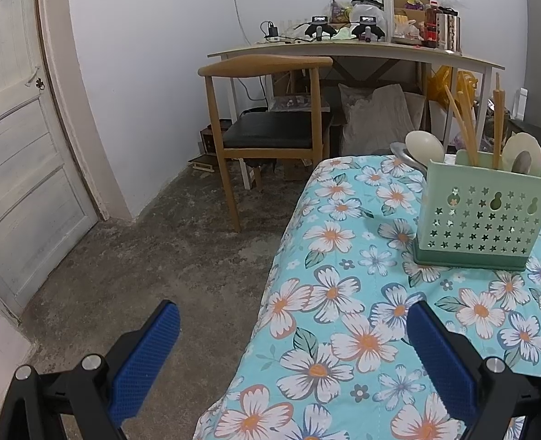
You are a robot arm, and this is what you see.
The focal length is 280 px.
Q: Judging from the image, how far is the spot at (316,377) from the spot at (352,394)?
(1) 3.8 centimeters (2) 5.6 centimeters (3) 8.4 centimeters (4) 12.5 centimeters
A: 1
Q: Judging from the image, how far is the spot at (464,60) from the spot at (155,267)?
(1) 148.2 centimeters (2) 233.2 centimeters
A: 1
Q: Judging from the image, how far is the spot at (227,114) from the spot at (257,211)?
(1) 69.3 centimeters (2) 117.5 centimeters (3) 40.8 centimeters
A: 2
Q: From where this photo was taken, how far away is the spot at (227,114)?
(1) 377.0 centimeters (2) 213.6 centimeters
A: 2
